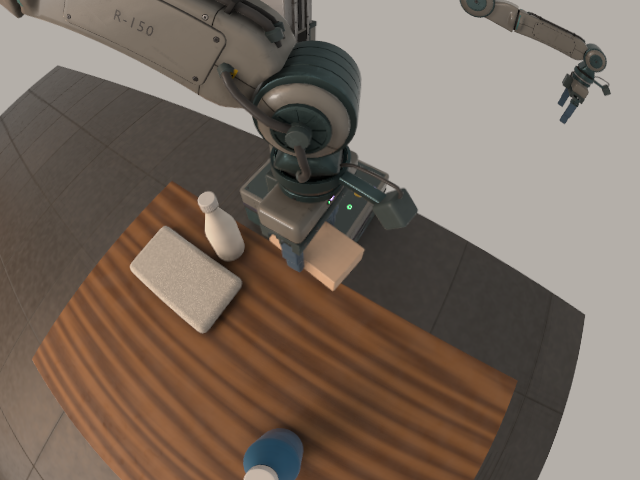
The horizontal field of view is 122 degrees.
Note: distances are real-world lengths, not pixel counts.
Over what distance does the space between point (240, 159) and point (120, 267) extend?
1262 millimetres

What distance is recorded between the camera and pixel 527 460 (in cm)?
88.9

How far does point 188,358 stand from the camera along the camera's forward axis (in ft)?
1.492

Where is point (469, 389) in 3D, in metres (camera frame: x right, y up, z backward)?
(0.260, -0.260, -0.435)

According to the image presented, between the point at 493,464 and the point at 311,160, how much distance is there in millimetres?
1465

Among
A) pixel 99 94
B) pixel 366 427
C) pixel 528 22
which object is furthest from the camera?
pixel 99 94

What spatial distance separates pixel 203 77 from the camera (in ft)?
0.531

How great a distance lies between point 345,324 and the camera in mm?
494

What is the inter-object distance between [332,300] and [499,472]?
49.53 inches

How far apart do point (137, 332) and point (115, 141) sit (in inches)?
78.32

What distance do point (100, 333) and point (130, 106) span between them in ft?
7.647

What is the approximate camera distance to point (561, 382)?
41.71 inches

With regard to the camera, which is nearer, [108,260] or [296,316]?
[296,316]

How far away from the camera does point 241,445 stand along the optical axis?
15.33 inches

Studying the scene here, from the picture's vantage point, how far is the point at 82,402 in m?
0.390

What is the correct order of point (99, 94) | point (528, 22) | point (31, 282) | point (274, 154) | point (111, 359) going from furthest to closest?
point (99, 94)
point (31, 282)
point (528, 22)
point (111, 359)
point (274, 154)

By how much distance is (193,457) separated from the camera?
371mm

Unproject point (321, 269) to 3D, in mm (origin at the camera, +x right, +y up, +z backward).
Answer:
(2, -35, -352)

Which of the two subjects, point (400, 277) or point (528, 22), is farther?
point (400, 277)

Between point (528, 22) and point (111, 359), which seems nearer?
point (111, 359)

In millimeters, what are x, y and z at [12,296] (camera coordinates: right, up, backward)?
(-1970, -362, -1182)

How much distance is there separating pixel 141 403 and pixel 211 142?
1660 millimetres

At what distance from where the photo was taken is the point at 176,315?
490 millimetres
